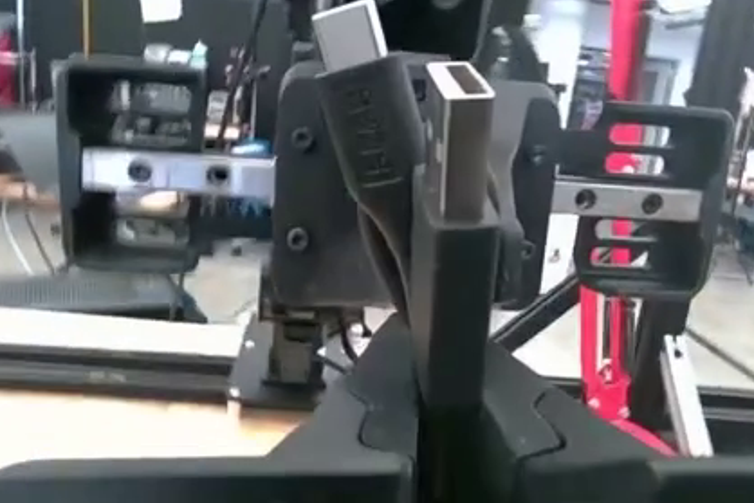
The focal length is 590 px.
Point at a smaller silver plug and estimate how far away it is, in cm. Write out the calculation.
Location: (349, 33)
Endpoints: (318, 44), (380, 26)
Span in pixels = √((380 − 318)² + (44 − 26)²) = 65 px
Physical span ≈ 1.1 cm
Depth = focal length × physical span / span in pixels = 590 × 1.1 / 65 = 10.0 cm
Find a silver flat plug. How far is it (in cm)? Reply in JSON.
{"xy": [453, 128], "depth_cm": 6.9}
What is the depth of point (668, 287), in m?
0.178
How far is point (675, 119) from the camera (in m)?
0.171
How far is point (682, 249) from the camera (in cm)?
17.7
